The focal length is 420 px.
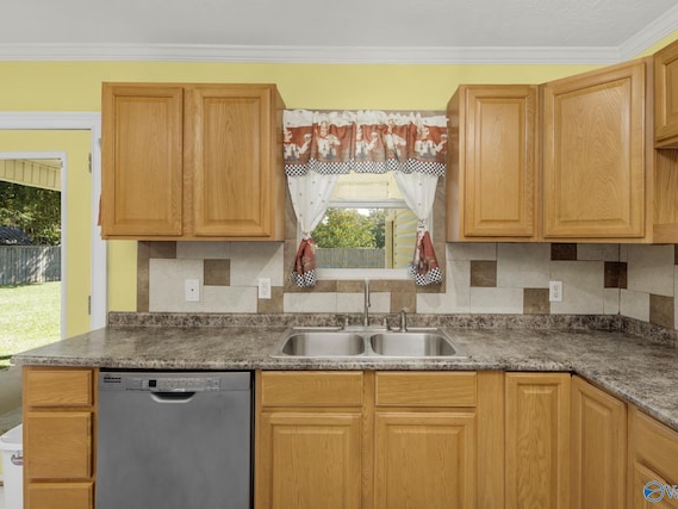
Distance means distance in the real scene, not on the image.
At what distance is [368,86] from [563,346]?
1725 millimetres

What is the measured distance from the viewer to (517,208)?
6.88 feet

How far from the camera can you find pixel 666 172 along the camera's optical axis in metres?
1.79

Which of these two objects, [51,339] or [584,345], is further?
[51,339]

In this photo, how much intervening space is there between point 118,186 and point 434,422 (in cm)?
184

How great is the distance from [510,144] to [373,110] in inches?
31.2

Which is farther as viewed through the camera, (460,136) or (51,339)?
(51,339)

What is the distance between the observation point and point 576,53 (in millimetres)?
2410

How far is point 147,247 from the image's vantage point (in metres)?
2.43

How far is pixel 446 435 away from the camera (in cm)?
173

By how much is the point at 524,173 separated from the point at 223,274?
171 centimetres

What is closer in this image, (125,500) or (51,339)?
(125,500)

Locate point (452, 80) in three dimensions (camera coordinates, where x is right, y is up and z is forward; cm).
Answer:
(66, 101, 243)

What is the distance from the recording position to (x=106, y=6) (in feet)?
6.68

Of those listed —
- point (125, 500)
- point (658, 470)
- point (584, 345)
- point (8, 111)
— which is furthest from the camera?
point (8, 111)

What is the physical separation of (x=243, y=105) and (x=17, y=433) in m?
1.99

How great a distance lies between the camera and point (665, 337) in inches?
80.3

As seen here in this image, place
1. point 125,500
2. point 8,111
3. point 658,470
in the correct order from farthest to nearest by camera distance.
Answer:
point 8,111, point 125,500, point 658,470

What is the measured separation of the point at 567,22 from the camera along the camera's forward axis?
84.3 inches

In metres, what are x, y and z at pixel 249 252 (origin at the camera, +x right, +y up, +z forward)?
(-0.52, 0.01, 2.43)

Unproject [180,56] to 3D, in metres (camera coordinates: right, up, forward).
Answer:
(-0.91, 1.14, 2.42)

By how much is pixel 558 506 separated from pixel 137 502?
67.2 inches

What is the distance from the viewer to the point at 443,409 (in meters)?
1.74
